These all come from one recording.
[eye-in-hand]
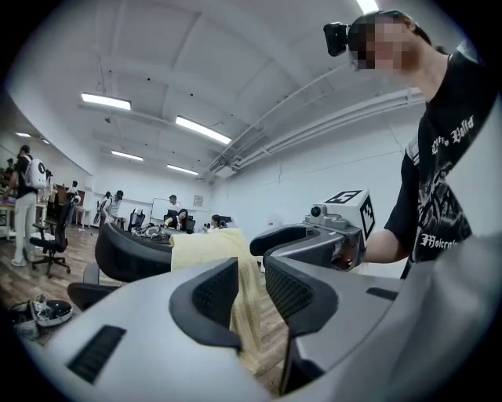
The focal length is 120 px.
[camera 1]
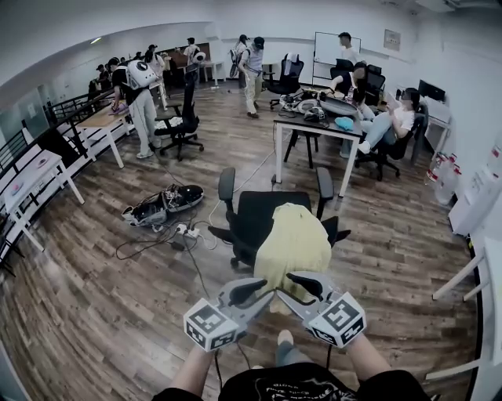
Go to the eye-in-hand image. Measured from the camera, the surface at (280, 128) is 2.81 meters away.
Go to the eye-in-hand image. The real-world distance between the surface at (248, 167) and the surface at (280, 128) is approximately 1.63 meters.
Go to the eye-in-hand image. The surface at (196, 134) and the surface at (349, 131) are 3.75 meters apart.
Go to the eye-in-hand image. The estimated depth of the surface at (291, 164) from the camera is 2.63 meters.
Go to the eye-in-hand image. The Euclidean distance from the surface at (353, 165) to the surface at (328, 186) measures 0.58 meters.
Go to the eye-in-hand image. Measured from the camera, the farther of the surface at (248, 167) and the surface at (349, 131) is the surface at (248, 167).
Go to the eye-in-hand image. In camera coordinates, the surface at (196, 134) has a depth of 3.02 meters.
